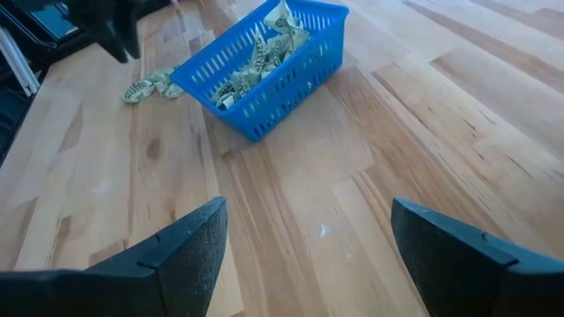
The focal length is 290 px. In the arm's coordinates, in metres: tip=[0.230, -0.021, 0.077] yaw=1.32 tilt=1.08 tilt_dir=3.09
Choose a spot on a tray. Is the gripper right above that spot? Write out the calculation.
Tray: at (264, 84)
Where the gripper would land: (357, 279)
Offset right in the image ≈ -0.047 m
Offset up in the image ≈ 0.150 m
Image right, in the arm's axes = (cos(yaw), sin(yaw)) = (cos(1.32), sin(1.32)) = (0.248, 0.969)
Image up, in the arm's axes = (-sin(yaw), cos(yaw)) = (-0.969, 0.248)
Move = offset right × image right + offset up × image up = -0.047 × (0.248, 0.969) + 0.150 × (-0.969, 0.248) = (-0.157, -0.008) m
Goal = tip + move = (0.230, -0.021) + (-0.157, -0.008) = (0.073, -0.029) m
Distance to move = √((-0.157)² + (-0.008)²) = 0.157 m
Lined up (within 0.02 m)? 0.157 ≥ 0.02, so no
